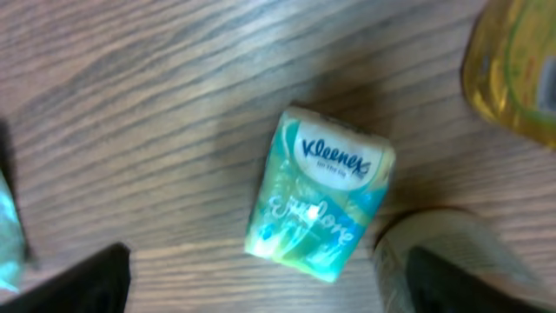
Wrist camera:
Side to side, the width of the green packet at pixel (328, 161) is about 5.1 centimetres.
